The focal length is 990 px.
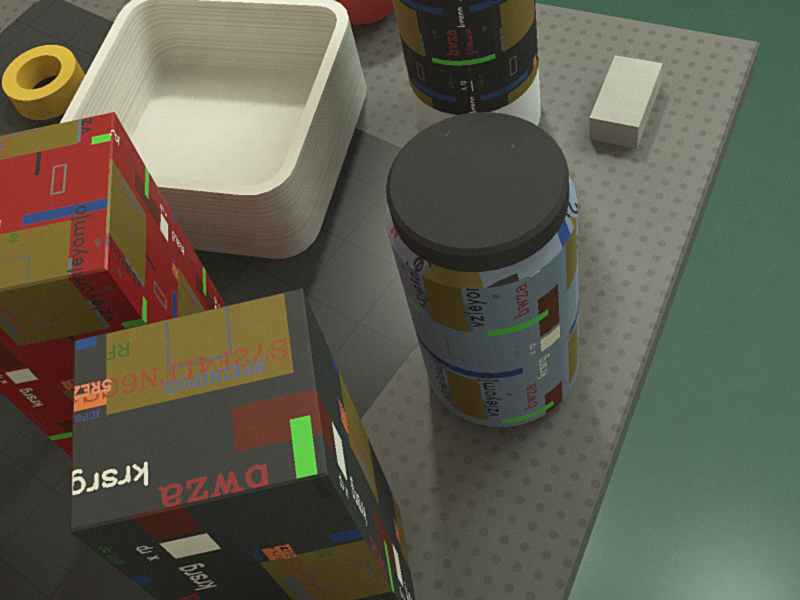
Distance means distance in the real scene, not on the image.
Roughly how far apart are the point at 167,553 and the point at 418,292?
6.03 inches

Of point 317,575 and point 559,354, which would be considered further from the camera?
point 559,354

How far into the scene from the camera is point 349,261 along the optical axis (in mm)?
565

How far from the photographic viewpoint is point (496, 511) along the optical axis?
47.2 cm

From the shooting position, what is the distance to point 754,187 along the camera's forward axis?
4.526 ft

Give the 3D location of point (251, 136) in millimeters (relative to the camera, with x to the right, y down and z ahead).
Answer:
(-94, -104, 625)

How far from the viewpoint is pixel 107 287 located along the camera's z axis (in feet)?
1.107

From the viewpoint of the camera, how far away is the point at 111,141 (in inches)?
14.22

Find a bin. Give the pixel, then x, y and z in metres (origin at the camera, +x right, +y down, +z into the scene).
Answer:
(234, 113), at (-0.107, -0.121, 0.639)

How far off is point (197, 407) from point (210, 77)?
41.3 cm

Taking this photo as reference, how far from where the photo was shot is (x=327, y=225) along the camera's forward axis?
1.907 ft

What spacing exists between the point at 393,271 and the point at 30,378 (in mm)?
229

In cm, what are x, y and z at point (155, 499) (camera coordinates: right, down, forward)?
(-7.0, 5.7, 28.1)

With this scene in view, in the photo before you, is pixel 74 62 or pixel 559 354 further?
pixel 74 62

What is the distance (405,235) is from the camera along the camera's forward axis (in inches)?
15.07

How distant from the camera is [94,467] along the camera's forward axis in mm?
290

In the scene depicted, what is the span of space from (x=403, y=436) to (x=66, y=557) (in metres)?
0.179

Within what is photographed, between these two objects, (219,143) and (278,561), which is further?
(219,143)
